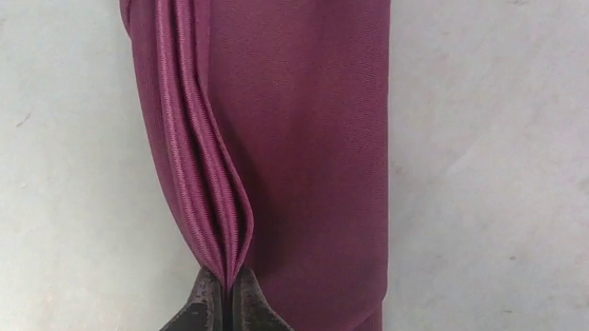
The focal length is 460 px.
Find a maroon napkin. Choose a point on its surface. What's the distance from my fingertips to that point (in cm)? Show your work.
Where the fingertips would meet: pixel (228, 278), depth ≈ 14.9 cm
Maroon napkin: pixel (261, 44), depth ≈ 14.9 cm
Forward = object depth − fingertip depth = 14.9 − 14.9 = 0.0 cm
Right of the fingertips ≈ 1.1 cm
Down from the fingertips ≈ -7.7 cm
Straight-line distance = √(forward² + right² + down²) = √(0.0² + 1.1² + (-7.7)²) = 7.8 cm
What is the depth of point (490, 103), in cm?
16.2
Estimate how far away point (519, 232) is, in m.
0.166
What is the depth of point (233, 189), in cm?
14.1
